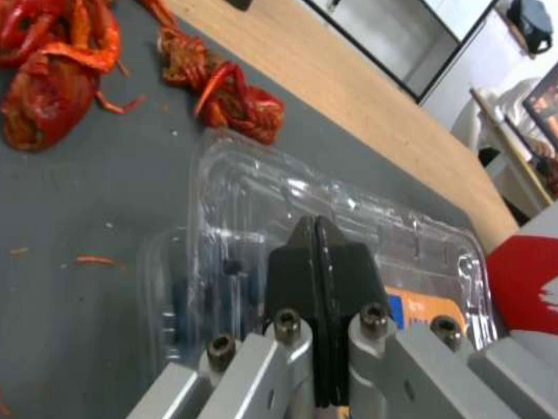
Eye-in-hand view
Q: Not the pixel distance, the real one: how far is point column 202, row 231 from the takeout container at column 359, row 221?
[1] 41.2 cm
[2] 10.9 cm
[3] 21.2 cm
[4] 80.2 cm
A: 2
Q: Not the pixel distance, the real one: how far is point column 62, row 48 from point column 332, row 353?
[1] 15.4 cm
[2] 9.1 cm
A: 1
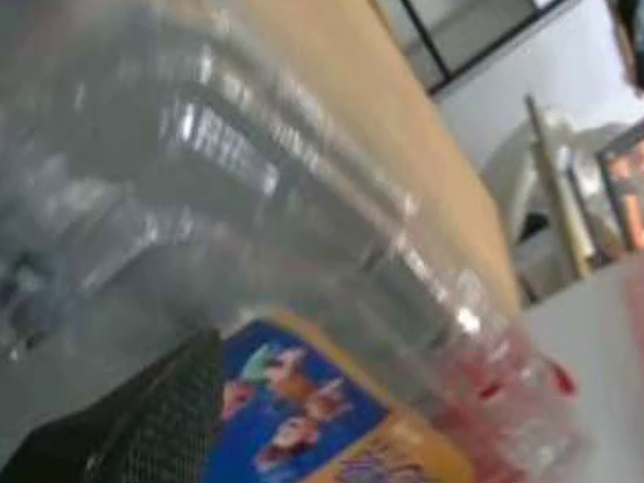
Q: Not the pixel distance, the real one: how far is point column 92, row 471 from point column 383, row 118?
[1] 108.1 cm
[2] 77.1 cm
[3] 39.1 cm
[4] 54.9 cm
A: 4
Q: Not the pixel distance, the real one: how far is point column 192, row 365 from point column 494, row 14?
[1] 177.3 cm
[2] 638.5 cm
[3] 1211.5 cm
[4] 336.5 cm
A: 4
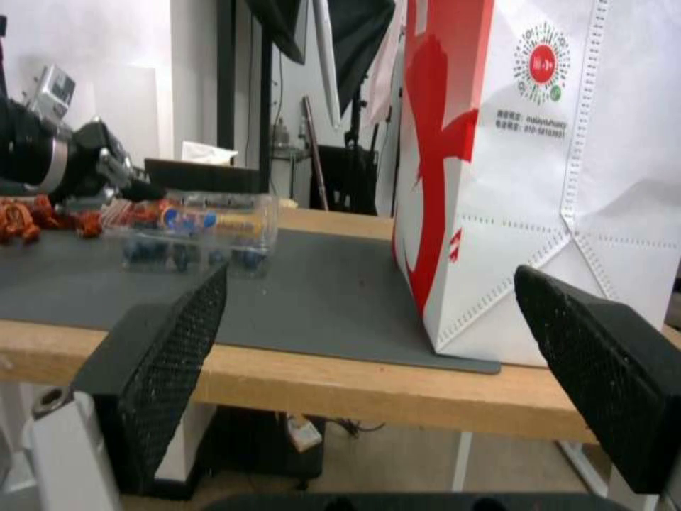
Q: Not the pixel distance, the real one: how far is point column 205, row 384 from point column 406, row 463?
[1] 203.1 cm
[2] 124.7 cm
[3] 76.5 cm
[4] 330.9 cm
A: 2
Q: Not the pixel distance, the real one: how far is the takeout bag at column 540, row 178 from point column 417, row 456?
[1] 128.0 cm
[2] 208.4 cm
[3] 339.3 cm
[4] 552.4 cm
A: 1
